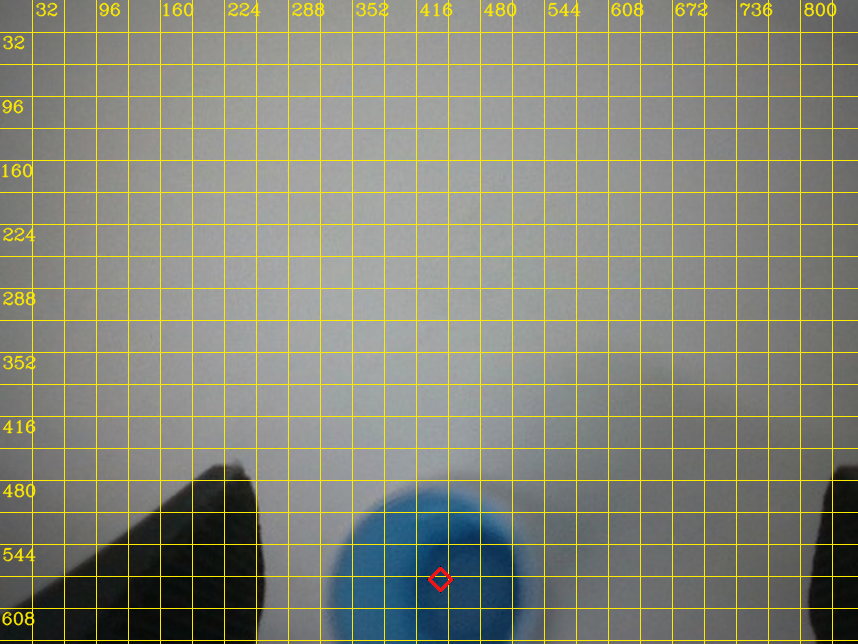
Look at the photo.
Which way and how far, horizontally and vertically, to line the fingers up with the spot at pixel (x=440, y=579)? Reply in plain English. Move 24 millimeters to the left and 159 millimeters down.
